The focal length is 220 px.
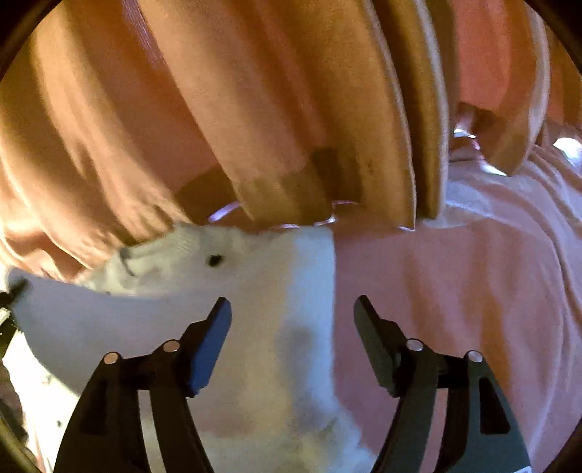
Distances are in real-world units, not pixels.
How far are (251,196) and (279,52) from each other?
0.475 ft

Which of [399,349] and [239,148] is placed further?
[239,148]

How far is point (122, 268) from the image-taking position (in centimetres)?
26.9

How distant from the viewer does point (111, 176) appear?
0.759 ft

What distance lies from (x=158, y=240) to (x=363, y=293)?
27.7 cm

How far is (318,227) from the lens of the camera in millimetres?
237

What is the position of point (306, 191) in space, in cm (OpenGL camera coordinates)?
(1.5, 5.1, -22.1)

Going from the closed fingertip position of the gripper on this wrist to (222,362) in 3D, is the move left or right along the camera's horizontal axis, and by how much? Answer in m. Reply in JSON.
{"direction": "left", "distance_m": 0.058}

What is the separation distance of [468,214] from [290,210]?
0.673 ft

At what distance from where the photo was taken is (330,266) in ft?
0.66

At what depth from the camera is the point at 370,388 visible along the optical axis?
0.12m

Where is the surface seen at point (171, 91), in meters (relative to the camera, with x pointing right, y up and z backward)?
(-0.131, 0.165, -0.178)

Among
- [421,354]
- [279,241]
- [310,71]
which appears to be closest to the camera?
[421,354]

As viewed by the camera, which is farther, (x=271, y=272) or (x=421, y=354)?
(x=271, y=272)

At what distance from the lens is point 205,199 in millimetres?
271

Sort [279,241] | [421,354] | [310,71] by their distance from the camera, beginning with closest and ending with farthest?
[421,354]
[310,71]
[279,241]

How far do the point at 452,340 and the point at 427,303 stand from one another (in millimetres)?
37

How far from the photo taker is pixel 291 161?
19.8 cm

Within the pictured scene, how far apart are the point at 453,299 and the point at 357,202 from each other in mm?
152

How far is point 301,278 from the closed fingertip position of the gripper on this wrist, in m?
0.06

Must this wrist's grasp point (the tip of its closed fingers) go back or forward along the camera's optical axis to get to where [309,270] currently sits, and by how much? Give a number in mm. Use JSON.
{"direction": "forward", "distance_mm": 66}

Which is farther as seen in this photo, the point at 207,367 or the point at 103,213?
the point at 103,213

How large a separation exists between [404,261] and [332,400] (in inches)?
5.15

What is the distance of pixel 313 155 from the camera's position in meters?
0.21

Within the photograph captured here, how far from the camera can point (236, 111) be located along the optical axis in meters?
0.16

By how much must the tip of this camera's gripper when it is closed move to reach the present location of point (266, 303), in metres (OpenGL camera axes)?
(-0.022, -0.014, -0.053)

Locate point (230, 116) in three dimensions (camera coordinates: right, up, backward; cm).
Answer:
(-5.2, 10.8, -16.5)
